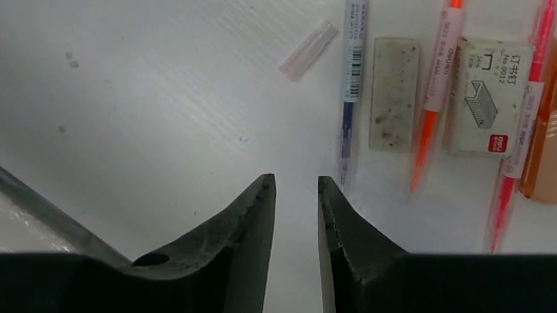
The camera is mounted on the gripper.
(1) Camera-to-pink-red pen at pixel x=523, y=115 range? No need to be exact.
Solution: The depth is 19 centimeters.
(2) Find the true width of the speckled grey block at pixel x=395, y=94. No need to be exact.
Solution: 2 centimeters, roughly.
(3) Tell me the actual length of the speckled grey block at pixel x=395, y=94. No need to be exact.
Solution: 6 centimeters end to end.
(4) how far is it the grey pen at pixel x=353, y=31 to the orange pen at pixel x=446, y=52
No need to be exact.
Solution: I get 4 centimeters.
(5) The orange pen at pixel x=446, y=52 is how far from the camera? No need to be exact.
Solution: Maybe 19 centimeters.
